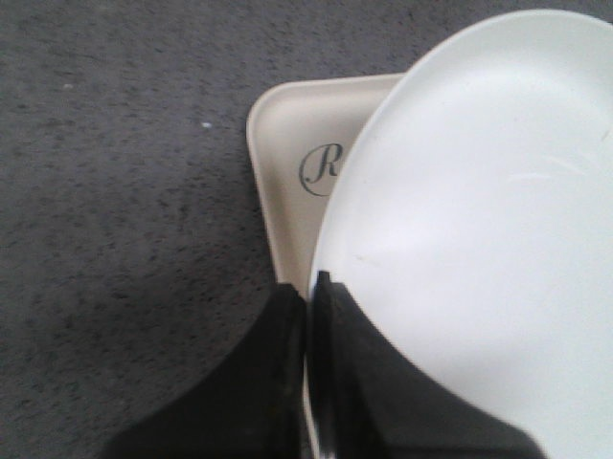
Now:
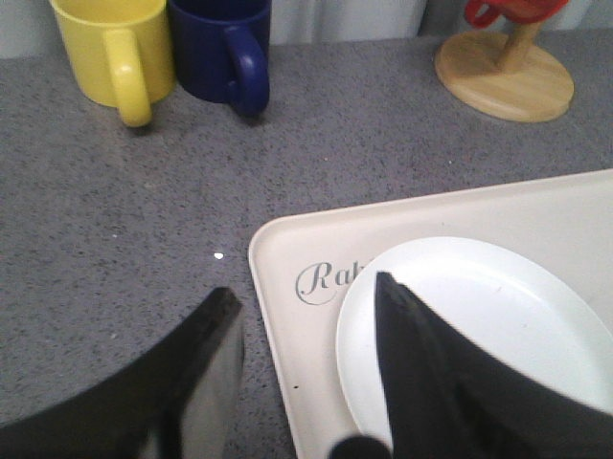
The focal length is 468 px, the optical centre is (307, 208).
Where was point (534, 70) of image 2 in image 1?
out of view
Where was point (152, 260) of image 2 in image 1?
[123, 123]
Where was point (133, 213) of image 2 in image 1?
[92, 54]
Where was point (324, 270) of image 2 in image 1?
[333, 153]
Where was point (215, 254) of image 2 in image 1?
[202, 123]
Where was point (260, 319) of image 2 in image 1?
[256, 210]
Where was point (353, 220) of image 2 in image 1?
[373, 93]
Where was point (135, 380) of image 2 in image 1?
on the gripper
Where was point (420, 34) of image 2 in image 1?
out of view
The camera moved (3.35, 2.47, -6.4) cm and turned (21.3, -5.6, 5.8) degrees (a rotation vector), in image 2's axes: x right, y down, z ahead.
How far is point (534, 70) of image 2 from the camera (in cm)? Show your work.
In image 1: out of view, so can't triangulate
Depth ≈ 52.2 cm
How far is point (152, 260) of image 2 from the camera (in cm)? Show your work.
In image 1: (123, 123)
Lens distortion: small
Without the rotation = (123, 123) rotated by (-21.3, 5.6, -5.8) degrees = (174, 315)
Parallax in y = 315 − 260 = 55 px
Pixels from centre = 315 − 208 = 107 px
Depth = (focal length × move down − pixels from centre × move ahead) ÷ parallax = (468 × 2.47 − 107 × (-6.4)) ÷ 55 = (1155.96 − (-684.8)) ÷ 55 = 1840.76 ÷ 55 = 33.5 cm
